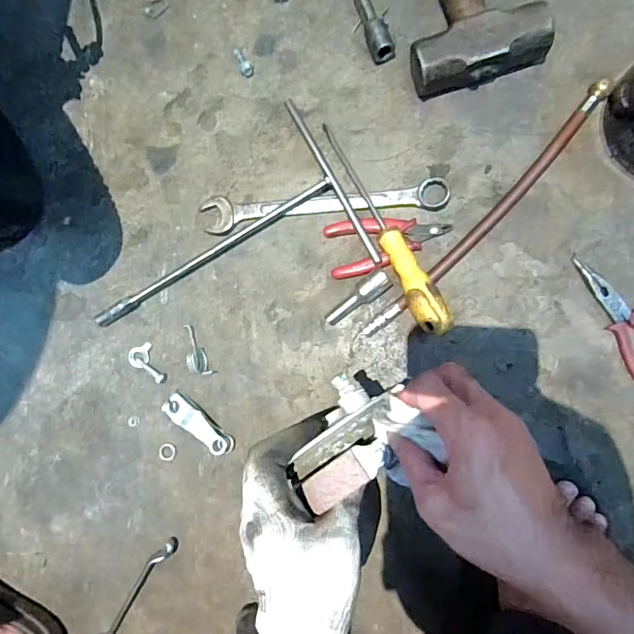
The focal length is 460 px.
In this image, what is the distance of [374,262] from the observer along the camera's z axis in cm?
46.7

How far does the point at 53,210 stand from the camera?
21.51 inches

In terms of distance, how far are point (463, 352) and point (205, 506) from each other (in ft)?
1.048

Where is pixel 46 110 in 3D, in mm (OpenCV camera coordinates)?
(-327, -250, 561)

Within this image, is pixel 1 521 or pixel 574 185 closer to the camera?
pixel 574 185

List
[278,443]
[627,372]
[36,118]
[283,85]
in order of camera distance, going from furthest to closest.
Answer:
[36,118], [283,85], [627,372], [278,443]

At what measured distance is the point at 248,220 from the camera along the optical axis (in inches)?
19.68

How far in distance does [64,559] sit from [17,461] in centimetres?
12.5

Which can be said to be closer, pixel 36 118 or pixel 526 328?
pixel 526 328

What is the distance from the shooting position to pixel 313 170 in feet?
1.633

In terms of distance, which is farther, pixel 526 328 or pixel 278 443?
pixel 526 328

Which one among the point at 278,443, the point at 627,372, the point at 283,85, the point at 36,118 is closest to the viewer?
the point at 278,443

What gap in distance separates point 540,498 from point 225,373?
333 millimetres

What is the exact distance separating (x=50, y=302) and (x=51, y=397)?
111 mm

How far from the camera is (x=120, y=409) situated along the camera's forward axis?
526 mm

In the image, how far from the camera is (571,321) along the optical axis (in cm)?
45.2

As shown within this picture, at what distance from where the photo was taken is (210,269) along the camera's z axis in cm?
51.0

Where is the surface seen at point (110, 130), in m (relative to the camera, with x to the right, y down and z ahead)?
(-0.241, -0.218, 0.541)

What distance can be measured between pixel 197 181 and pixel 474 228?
0.995 feet

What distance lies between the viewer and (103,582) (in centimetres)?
51.9

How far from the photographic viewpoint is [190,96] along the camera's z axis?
524 mm

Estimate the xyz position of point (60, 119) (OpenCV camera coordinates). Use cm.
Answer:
(-31.0, -23.9, 56.1)

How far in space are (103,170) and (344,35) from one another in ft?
1.020
